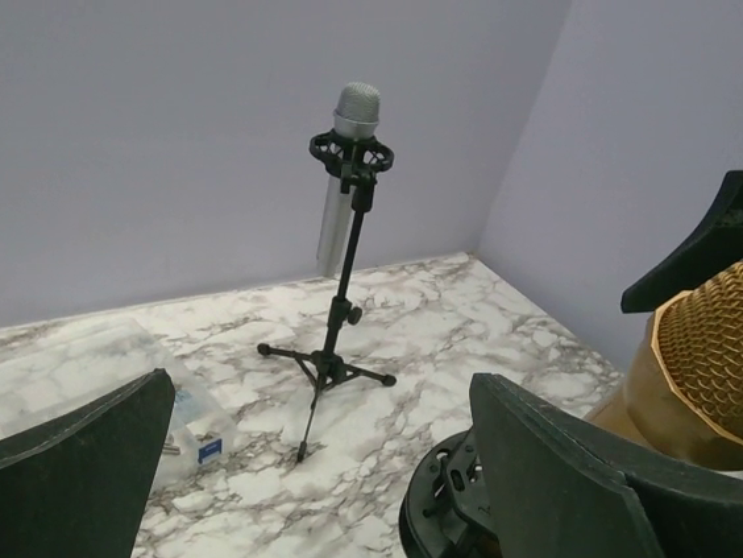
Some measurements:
- left/right shift for the microphone seen at column 358, row 106: Right 2.0 cm
- the tripod stand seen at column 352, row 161 offset from gripper (L/R): Right 1.3 cm
